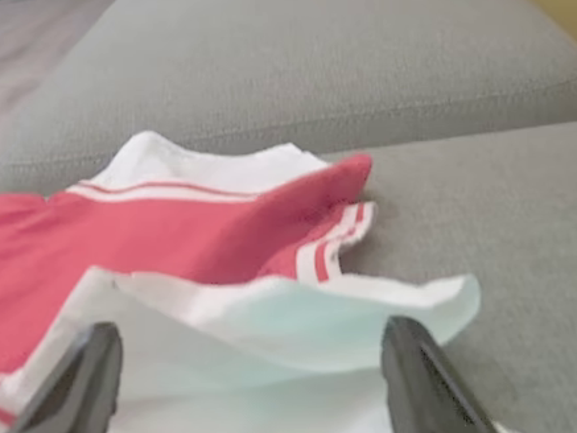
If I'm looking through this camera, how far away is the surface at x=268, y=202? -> 27.1 centimetres
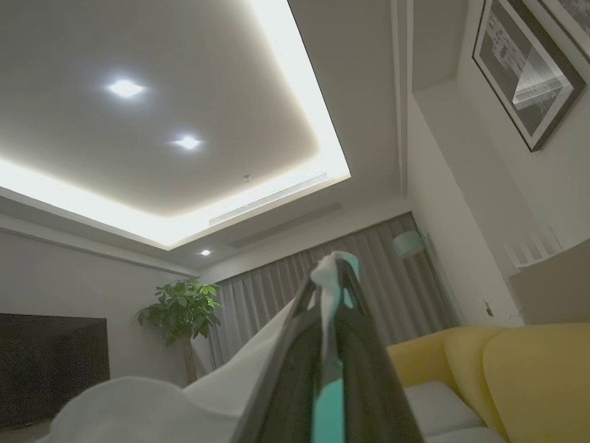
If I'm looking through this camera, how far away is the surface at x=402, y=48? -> 178.5 centimetres
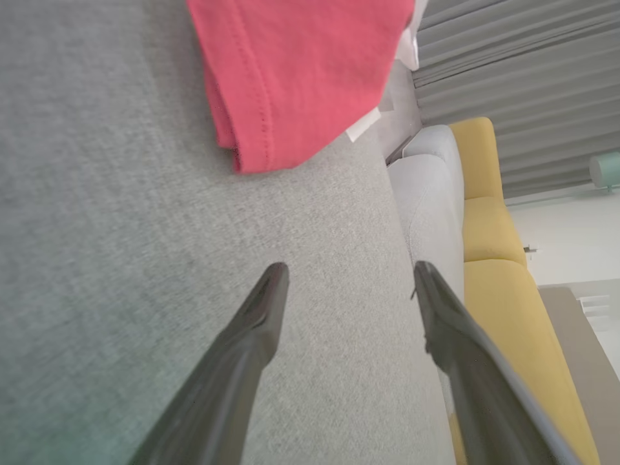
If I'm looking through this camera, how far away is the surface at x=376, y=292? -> 25.0 centimetres
